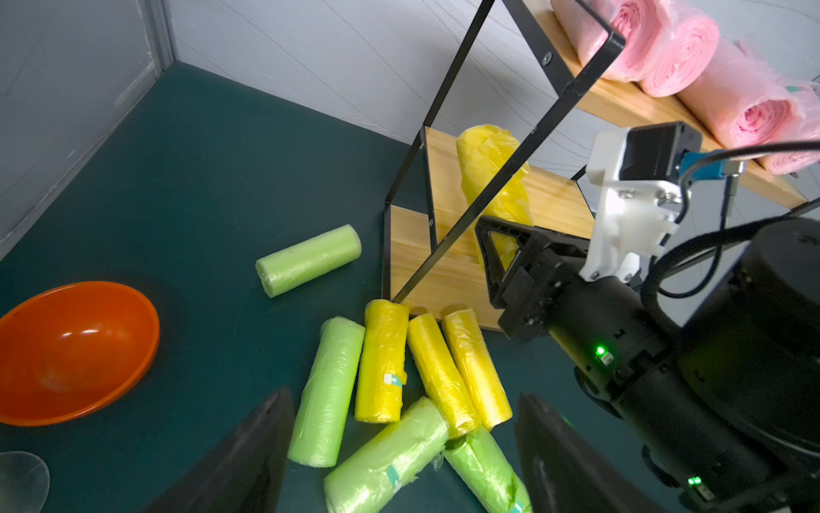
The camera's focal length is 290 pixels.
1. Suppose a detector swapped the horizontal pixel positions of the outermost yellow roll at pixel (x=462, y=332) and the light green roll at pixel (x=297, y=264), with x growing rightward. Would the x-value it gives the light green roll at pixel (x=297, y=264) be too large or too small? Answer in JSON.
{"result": "too large"}
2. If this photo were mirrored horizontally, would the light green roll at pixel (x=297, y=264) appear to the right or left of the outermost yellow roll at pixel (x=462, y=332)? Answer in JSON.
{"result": "right"}
